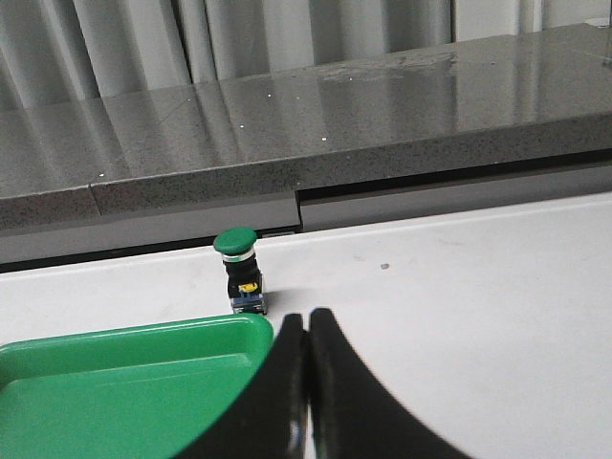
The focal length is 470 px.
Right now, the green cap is 11.6 inches from the gripper tips.
